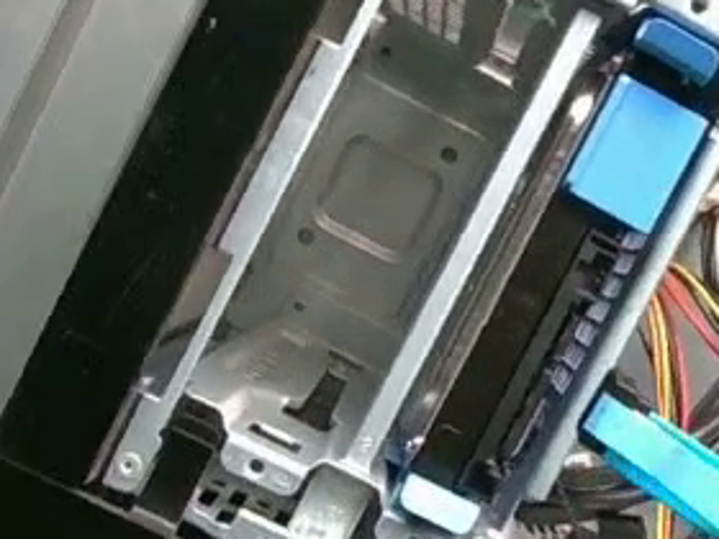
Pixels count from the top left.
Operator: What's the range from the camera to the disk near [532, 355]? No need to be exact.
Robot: around 210 mm
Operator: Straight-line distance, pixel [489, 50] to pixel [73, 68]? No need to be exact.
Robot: around 146 mm
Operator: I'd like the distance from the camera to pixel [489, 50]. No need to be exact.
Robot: around 324 mm
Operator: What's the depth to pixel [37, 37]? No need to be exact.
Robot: around 369 mm
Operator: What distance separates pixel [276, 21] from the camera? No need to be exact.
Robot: around 190 mm
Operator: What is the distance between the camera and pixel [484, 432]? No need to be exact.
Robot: around 212 mm
